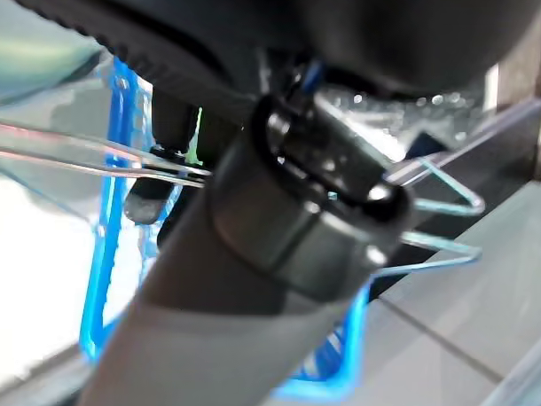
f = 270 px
Work out how far the surface at (452, 194) is from the camera's viewpoint. Give it in centimetres. Number only.
Answer: 78.7
How much is the distance from the surface at (102, 121) to the surface at (43, 168), in centimetres? Number only.
Answer: 12.8
What's the depth to the surface at (43, 168), in centimetres? Number only.
Answer: 46.1
Is the surface at (99, 122) farther from the camera than the surface at (444, 197), or is it the other way around?
Answer: surface at (444, 197)
Estimate depth: the surface at (102, 121). Give it in centimetres. Number only.
Answer: 47.3
What is the true 3D distance from the surface at (99, 122) to the surface at (444, 197), in centimetres? Number only.
Answer: 86.3
